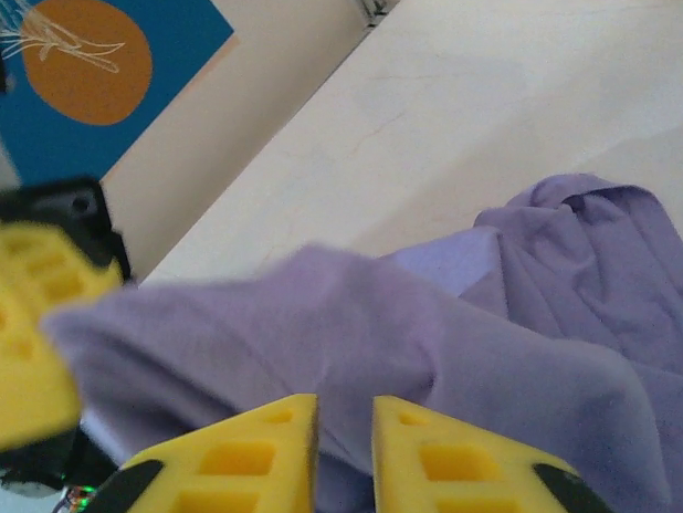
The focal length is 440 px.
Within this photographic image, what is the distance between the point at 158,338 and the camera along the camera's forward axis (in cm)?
10.8

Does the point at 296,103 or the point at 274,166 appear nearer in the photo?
the point at 274,166

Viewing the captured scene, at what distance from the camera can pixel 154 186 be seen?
70.6cm

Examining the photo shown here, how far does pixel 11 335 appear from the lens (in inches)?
4.00

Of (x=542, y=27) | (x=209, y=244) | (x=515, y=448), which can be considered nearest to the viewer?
(x=515, y=448)

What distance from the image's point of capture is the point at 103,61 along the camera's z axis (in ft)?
1.950

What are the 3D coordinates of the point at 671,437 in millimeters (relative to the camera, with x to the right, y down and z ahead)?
(195, 107, 253)

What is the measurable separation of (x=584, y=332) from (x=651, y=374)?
44 mm

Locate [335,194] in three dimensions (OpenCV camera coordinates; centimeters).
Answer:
(-0.8, -8.0, 55.9)

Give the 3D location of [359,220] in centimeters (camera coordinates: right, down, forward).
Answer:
(2.1, -4.2, 51.4)

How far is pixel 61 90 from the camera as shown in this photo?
57.8cm

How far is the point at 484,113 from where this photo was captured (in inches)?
19.59

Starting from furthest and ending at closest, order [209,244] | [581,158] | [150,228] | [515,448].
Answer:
1. [150,228]
2. [209,244]
3. [581,158]
4. [515,448]

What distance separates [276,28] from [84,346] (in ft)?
2.419

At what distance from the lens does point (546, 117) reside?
450mm

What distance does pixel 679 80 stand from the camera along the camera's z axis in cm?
39.5

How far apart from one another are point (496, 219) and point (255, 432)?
346 mm

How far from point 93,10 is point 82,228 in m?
0.582

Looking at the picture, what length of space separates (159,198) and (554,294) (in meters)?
0.623

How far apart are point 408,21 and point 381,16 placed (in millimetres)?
128

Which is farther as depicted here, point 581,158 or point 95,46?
point 95,46

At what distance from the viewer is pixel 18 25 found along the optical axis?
0.528 meters

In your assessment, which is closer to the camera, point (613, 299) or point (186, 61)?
point (613, 299)
